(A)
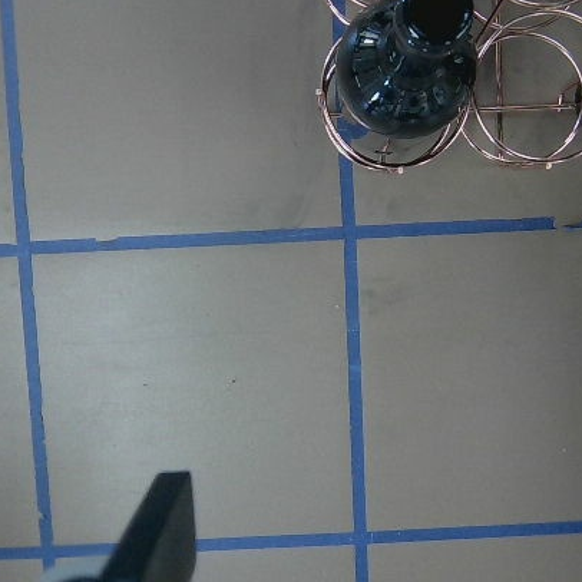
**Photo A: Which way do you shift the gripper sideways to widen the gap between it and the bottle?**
left

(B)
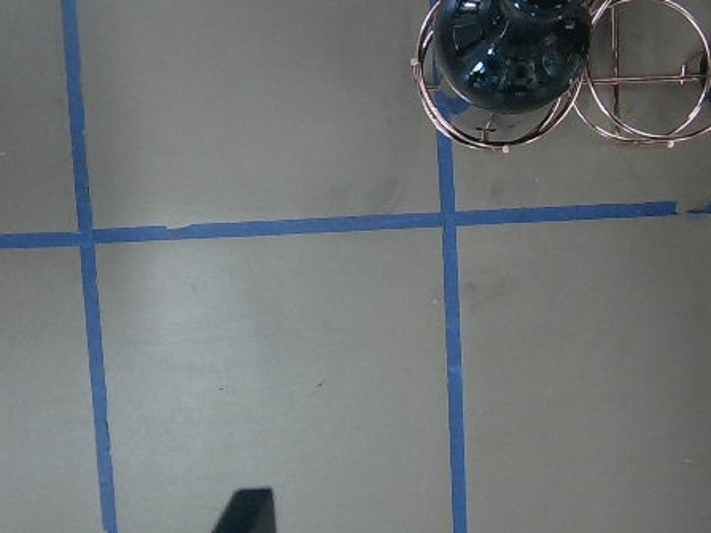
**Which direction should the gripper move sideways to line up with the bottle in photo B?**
right

